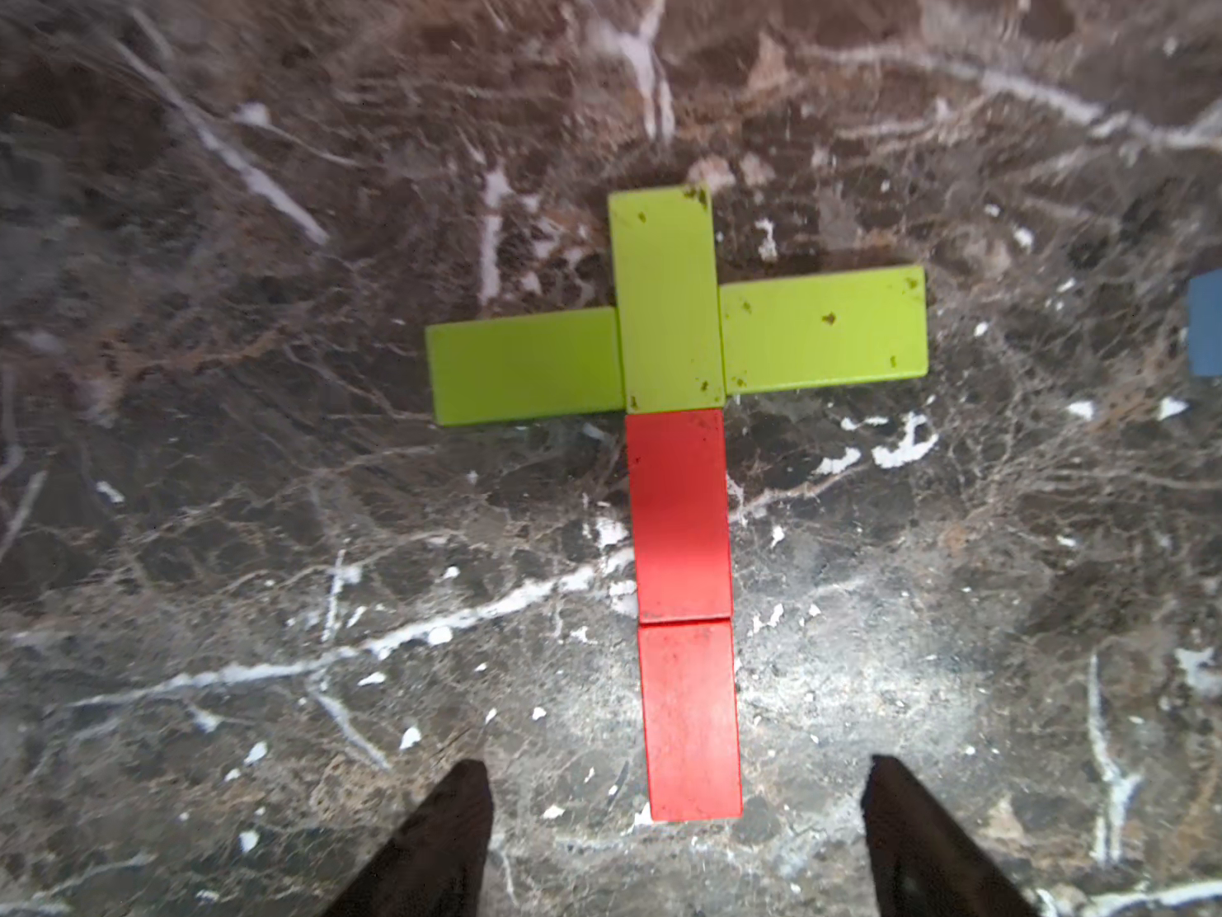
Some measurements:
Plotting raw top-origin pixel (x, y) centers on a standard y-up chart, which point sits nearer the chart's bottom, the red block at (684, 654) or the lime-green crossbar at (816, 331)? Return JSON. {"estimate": "the lime-green crossbar"}
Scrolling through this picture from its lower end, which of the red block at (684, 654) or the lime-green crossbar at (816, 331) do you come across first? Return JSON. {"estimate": "the red block"}
